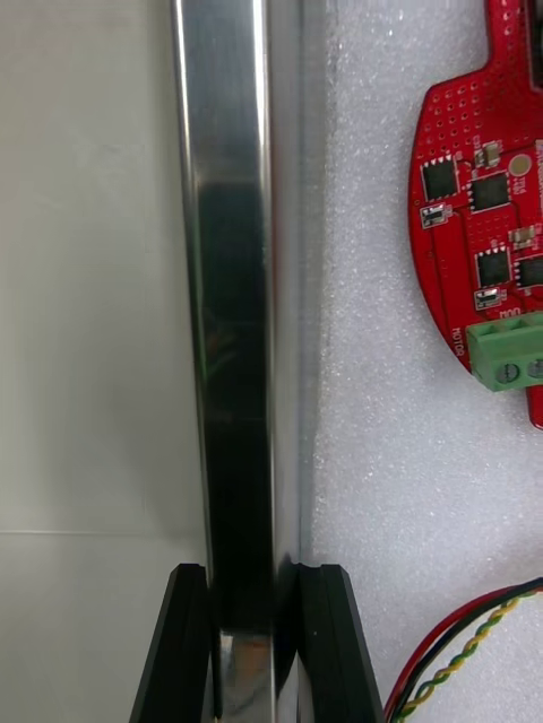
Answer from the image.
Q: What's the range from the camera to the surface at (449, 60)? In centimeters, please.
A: 7.3 cm, roughly.
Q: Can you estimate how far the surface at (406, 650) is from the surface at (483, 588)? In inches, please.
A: Around 1.0 in, point to point.
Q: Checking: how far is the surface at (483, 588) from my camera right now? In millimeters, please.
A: About 106 mm.
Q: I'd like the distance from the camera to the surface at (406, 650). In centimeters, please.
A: Estimated at 11.2 cm.
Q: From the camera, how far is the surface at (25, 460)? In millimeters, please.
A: Estimated at 100 mm.
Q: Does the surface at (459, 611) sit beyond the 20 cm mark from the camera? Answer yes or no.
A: No
